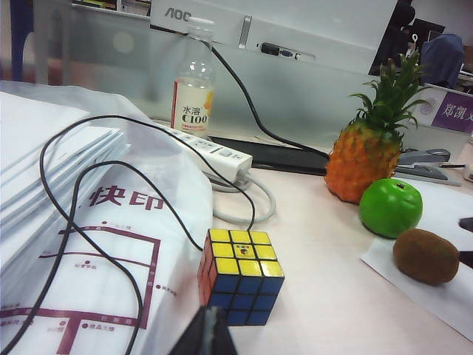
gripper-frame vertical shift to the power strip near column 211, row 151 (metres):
0.119 down
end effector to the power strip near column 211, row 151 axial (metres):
0.371
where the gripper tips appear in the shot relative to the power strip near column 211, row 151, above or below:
below
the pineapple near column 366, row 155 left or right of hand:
right
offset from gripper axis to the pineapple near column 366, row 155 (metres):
0.182 right; 0.126 down
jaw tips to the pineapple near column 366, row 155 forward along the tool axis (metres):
0.375
